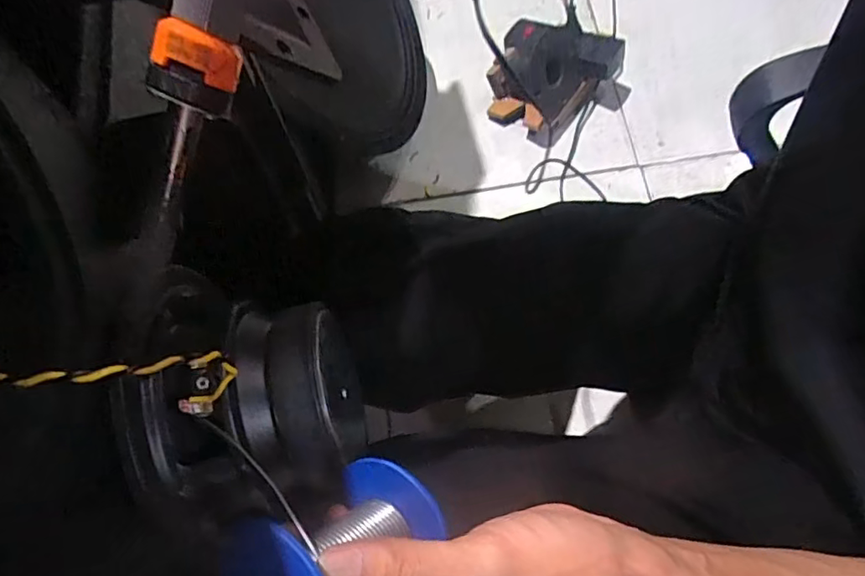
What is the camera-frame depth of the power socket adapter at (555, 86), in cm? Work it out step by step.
Edge pixels: (592, 32), (537, 142)
Actual size across the view ≈ 18.4 cm
Size in the image = sqrt((592 - 537)^2 + (142 - 32)^2) = 123 px
Focal length ≈ 560 px
Depth = focal length * actual size / size in the image = 560 * 18.4 / 123 = 83.8 cm
